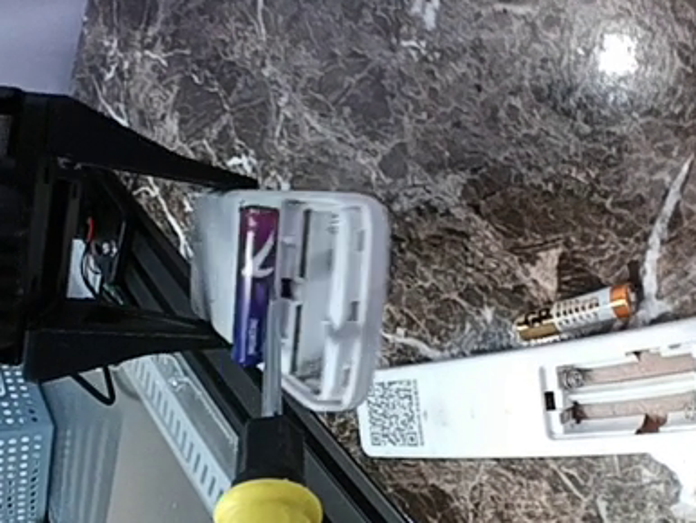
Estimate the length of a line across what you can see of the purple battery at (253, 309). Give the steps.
Real size ≈ 4.4 cm
Endpoints: (250, 365), (260, 209)
Apparent size = √((260 − 250)² + (365 − 209)²) = 156 px
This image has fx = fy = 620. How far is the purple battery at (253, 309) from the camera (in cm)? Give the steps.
Distance = focal length × real size ÷ apparent size = 620 × 4.4 ÷ 156 = 17.5 cm
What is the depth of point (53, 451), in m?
0.702
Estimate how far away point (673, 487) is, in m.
0.155
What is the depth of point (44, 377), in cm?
20.6
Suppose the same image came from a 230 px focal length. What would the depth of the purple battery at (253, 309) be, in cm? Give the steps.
Distance = focal length × real size ÷ apparent size = 230 × 4.4 ÷ 156 = 6.5 cm
